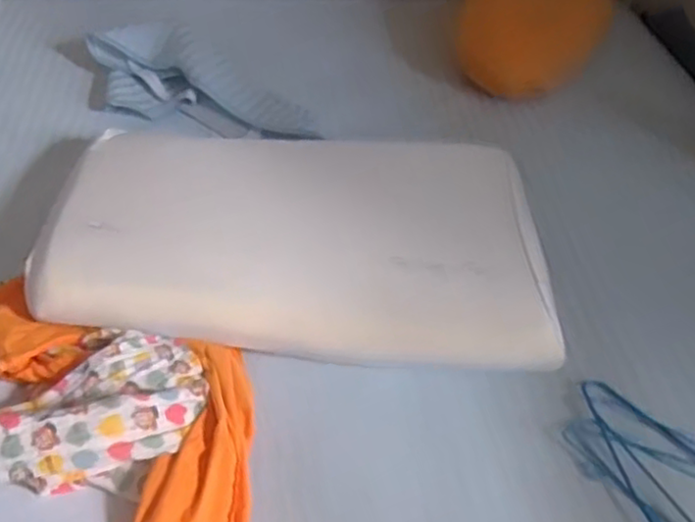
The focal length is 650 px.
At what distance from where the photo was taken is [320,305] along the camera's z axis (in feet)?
2.849

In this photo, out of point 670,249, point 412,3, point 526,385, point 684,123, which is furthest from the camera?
point 412,3

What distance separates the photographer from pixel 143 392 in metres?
0.704

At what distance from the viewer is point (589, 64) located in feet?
4.131

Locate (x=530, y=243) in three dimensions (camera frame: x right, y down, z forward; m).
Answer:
(0.253, -0.024, 0.928)

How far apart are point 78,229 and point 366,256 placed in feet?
1.220

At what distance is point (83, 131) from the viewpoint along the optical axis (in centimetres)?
111.9

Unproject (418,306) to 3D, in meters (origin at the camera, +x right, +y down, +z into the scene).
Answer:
(0.091, 0.059, 0.862)

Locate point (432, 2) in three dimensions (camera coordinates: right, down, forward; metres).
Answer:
(0.165, -0.504, 1.283)

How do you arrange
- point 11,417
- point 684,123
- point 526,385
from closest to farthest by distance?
point 11,417 → point 526,385 → point 684,123

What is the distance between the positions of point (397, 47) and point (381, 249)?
0.641 metres

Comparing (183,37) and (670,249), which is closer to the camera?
(670,249)

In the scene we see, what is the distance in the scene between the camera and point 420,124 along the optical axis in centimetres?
129.0

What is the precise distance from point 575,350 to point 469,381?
0.175m

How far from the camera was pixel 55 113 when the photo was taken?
1135mm

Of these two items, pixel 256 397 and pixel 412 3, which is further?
pixel 412 3

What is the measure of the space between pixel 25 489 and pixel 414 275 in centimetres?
51.3

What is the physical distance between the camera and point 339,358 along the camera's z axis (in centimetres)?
85.9

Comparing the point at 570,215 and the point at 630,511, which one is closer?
the point at 630,511

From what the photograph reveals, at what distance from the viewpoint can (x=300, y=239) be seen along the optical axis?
0.878m

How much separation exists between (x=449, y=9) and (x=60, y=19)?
78.5 cm

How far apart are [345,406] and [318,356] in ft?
0.283

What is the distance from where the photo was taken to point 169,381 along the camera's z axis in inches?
28.36
